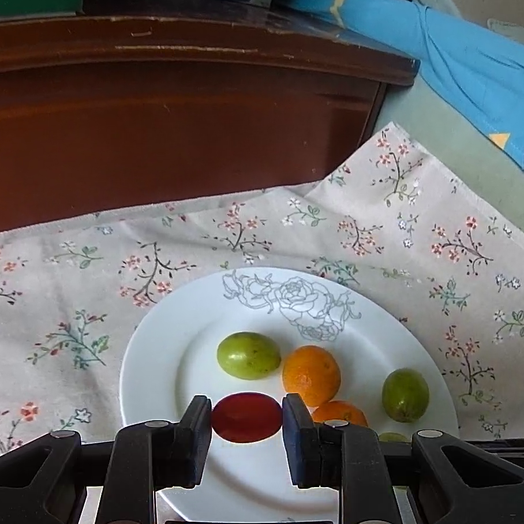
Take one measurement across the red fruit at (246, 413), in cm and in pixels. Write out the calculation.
True span ≈ 1.8 cm
Edges: (246, 392), (246, 443)
Apparent span = 443 - 392 = 51 px
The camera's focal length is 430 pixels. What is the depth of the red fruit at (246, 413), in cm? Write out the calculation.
Distance = focal length * true span / apparent span = 430 * 1.8 / 51 = 15.2 cm
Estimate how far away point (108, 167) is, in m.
0.29
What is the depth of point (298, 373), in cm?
22.9
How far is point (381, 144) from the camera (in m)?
0.35
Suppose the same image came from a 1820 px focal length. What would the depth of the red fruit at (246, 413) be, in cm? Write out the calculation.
Distance = focal length * true span / apparent span = 1820 * 1.8 / 51 = 64.2 cm
